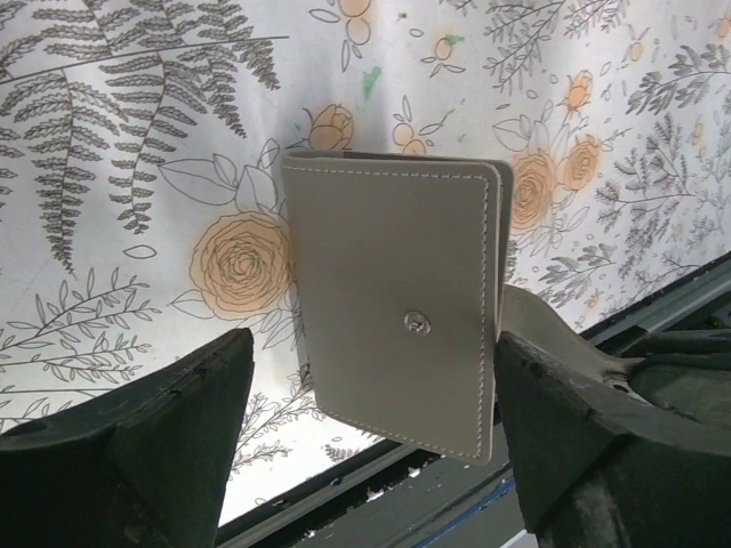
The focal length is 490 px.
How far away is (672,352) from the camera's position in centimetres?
12.7

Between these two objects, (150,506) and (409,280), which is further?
(409,280)

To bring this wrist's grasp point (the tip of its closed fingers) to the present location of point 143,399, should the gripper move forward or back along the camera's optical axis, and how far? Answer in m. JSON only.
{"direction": "back", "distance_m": 0.059}

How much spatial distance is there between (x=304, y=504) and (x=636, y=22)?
0.294 meters

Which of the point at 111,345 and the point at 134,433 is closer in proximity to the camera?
the point at 134,433

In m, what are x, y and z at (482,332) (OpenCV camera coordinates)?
(0.035, 0.018, 0.147)

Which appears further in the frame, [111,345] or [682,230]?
[682,230]

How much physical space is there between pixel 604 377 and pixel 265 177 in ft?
0.408

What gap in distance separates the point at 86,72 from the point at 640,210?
0.306 metres

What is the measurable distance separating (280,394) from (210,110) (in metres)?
0.113

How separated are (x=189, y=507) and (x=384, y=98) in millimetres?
148

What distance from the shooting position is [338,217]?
161 millimetres

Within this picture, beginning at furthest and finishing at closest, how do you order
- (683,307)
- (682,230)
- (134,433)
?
(683,307) → (682,230) → (134,433)

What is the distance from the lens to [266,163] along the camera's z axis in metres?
0.169

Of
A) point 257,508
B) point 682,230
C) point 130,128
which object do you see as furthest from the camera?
point 682,230

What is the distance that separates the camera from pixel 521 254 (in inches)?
10.18

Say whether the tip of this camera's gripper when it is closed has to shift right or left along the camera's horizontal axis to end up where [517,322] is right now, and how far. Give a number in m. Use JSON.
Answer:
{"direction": "right", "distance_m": 0.048}

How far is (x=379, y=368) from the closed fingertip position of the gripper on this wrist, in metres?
0.029

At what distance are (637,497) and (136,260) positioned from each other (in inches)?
5.80

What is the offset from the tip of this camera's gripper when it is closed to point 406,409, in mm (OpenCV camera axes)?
(13, 28, 25)

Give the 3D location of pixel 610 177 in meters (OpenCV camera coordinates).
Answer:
(0.141, -0.056, 0.279)

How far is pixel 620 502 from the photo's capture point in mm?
70

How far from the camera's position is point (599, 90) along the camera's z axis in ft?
0.817

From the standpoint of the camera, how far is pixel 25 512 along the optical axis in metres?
0.056

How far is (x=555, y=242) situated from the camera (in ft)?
0.891

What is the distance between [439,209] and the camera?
140mm

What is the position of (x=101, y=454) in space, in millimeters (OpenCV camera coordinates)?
(-37, 25, 69)
